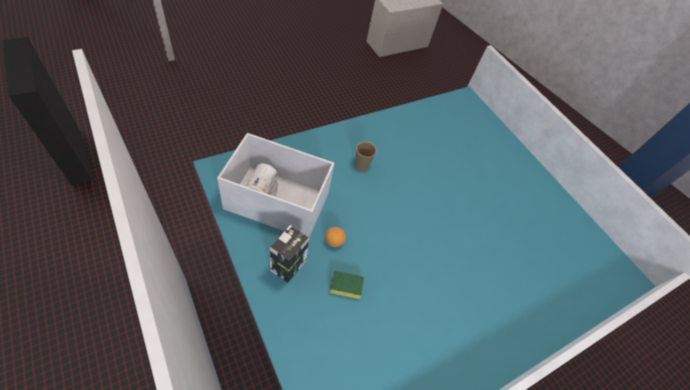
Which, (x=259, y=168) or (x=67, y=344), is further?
(x=67, y=344)

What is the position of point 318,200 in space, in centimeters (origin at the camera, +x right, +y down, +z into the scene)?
(-8.0, 1.6, 121.7)

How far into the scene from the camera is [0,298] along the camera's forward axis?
6.277ft

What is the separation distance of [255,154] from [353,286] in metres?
0.555

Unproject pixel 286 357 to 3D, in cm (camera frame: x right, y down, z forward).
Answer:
(-15.8, 44.1, 109.5)

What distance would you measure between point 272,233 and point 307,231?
12.5 centimetres

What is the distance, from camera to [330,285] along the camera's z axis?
4.035 feet

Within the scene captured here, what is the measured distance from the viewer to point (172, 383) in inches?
23.56

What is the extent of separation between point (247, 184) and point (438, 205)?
68.0cm

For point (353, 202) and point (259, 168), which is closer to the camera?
point (259, 168)

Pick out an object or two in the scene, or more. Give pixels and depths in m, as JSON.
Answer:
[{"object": "sponge", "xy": [347, 284], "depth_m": 1.203}, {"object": "cup", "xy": [366, 151], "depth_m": 1.489}, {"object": "can", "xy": [263, 178], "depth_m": 1.285}, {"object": "box", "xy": [289, 253], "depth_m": 1.100}]

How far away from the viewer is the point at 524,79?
5.327 feet

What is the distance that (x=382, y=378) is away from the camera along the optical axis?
3.608 feet

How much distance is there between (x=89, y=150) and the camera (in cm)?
245.8

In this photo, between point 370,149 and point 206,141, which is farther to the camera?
point 206,141

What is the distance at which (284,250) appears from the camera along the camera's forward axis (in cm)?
110.3

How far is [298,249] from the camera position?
43.73 inches

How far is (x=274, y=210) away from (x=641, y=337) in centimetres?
228.9
